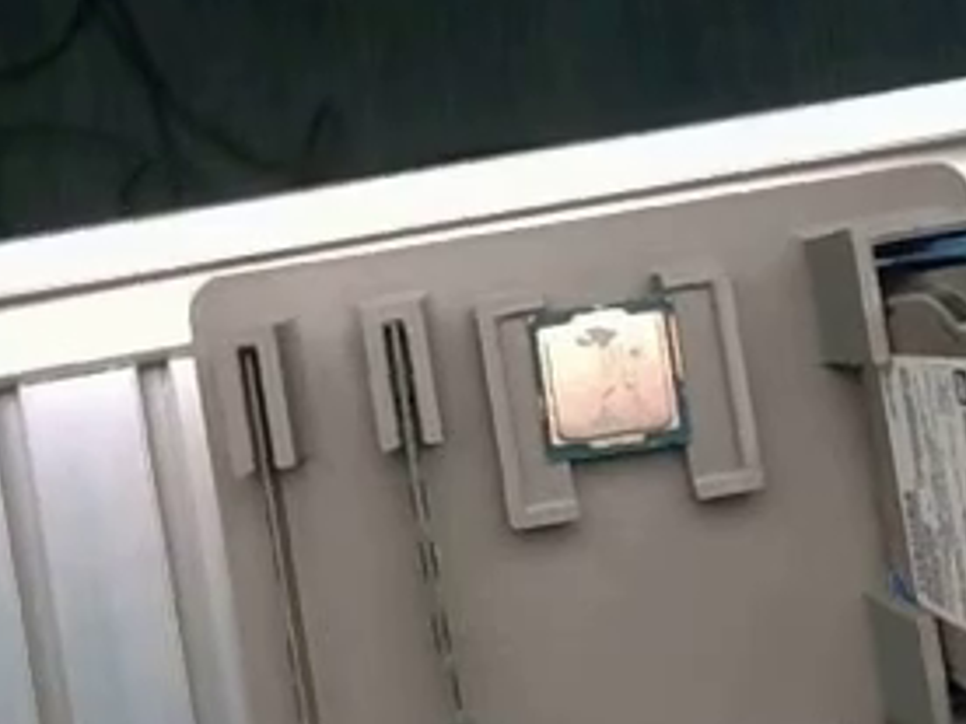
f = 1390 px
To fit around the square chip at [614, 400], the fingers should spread 33 mm.
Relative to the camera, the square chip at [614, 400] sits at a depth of 348 mm.
